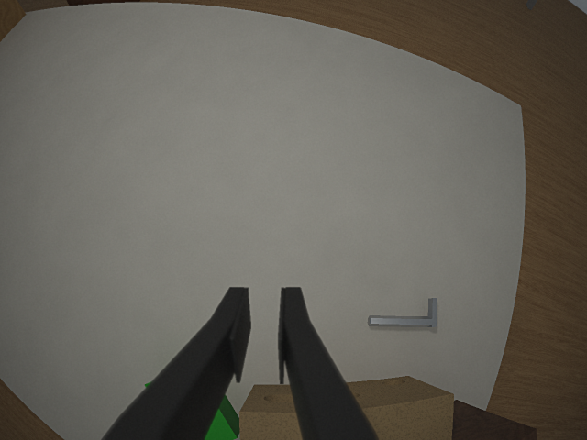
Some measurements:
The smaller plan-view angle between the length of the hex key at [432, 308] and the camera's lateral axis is 5°.
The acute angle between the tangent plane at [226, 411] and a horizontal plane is 89°.
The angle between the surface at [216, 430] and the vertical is 90°.
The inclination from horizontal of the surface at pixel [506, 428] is 90°.
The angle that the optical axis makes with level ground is 71°.
